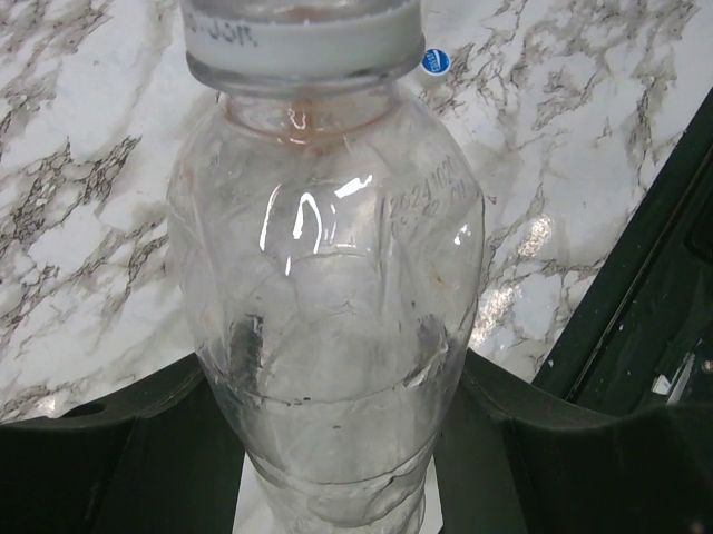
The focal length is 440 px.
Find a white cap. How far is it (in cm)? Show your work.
Location: (431, 72)
Edges: (421, 62), (447, 75)
Size in pixels = √((447 - 421)² + (75 - 62)²) = 29 px
Real size ≈ 2.5 cm
Distance from the camera = focal length × real size / size in pixels = 440 × 2.5 / 29 = 37.9 cm
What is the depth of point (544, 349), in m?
0.350
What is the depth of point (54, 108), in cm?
35.9
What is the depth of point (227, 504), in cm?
11.0
